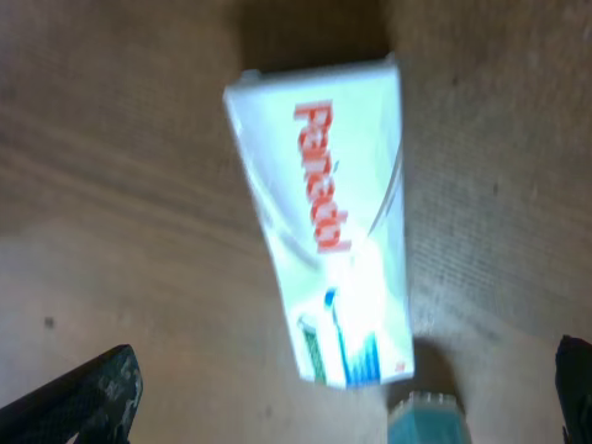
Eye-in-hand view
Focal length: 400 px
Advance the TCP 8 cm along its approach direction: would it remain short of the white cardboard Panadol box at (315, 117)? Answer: nope
